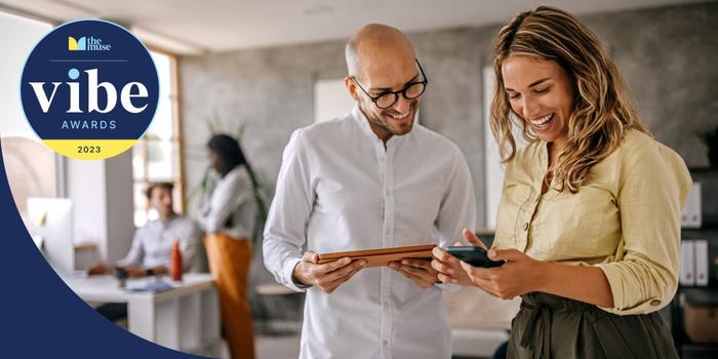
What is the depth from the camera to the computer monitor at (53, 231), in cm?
224.8
